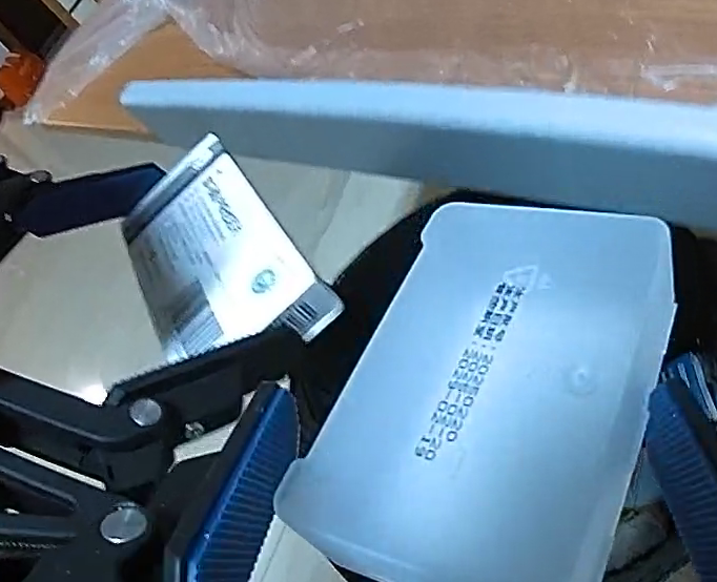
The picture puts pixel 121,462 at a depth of 13.2 cm.
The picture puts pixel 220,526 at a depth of 8.5 cm.
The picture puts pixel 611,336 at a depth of 10.4 cm.
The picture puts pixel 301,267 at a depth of 17.1 cm.
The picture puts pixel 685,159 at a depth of 12.9 cm.
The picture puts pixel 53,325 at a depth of 182.6 cm.
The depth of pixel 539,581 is 8.4 cm.
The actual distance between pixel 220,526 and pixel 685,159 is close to 11.9 cm.
